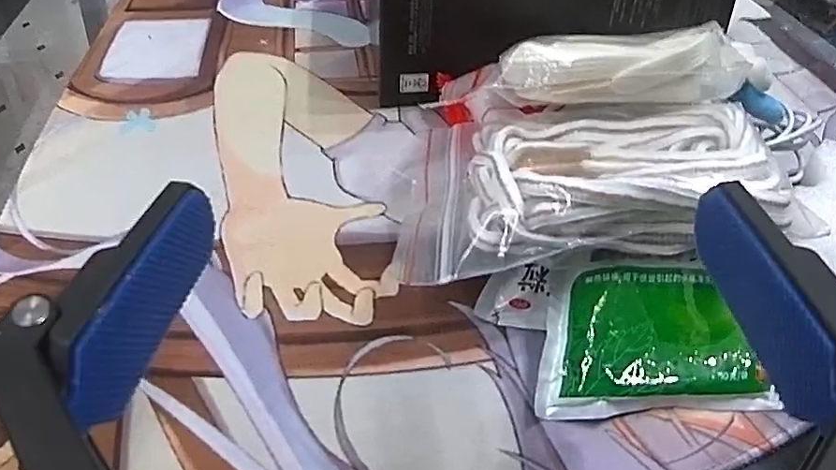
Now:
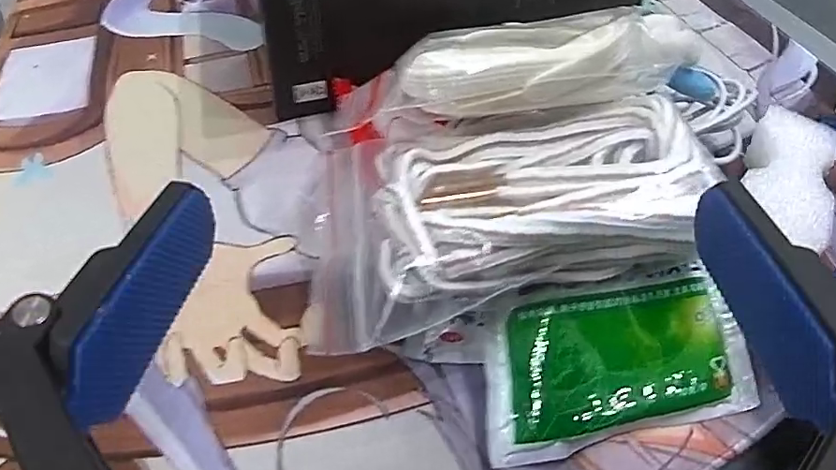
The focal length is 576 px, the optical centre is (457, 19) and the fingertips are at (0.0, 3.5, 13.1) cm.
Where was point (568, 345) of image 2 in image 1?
[625, 312]
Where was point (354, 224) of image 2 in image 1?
[446, 188]
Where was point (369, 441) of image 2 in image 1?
[427, 389]
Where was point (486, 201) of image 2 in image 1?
[571, 172]
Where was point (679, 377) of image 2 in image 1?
[722, 361]
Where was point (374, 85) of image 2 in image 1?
[476, 75]
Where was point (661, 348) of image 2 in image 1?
[709, 331]
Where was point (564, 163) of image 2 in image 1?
[643, 149]
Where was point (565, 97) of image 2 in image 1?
[649, 93]
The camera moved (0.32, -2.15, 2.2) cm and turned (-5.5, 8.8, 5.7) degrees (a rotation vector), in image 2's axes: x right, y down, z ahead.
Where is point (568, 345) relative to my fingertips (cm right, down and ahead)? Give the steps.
Same point in image 1: (625, 312)
Lens distortion: large, but it mostly cancels out here
Without the rotation = (625, 312) rotated by (5.5, -8.8, -5.7) degrees = (551, 225)
Parallax in y = 225 - 345 = -120 px
Pixels from centre = 225 - 19 = 206 px
Depth = (focal length · move down - pixels from centre · move ahead) / parallax = (576 · (-2.15) - 206 · 2.2) / (-120) = (-1238.4 - 453.2) / (-120) = -1691.6 / (-120) = 14.1 cm
Right of the camera ≈ 3.1 cm
Down from the camera ≈ 9.1 cm
Offset = (right, down, depth) - fingertips = (3.1, 9.1, 14.1) - (0.0, 3.5, 13.1) = (3.1, 5.6, 1.0) cm
Between the fingers? no
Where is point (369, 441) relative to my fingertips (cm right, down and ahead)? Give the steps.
Same point in image 1: (427, 389)
Lens distortion: too large to triangulate
Estimated depth ≈ 12.0 cm
Right of the camera ≈ -2.3 cm
Down from the camera ≈ 11.1 cm
Offset = (right, down, depth) - fingertips = (-2.3, 11.1, 12.0) - (0.0, 3.5, 13.1) = (-2.3, 7.6, -1.1) cm
Between the fingers? no
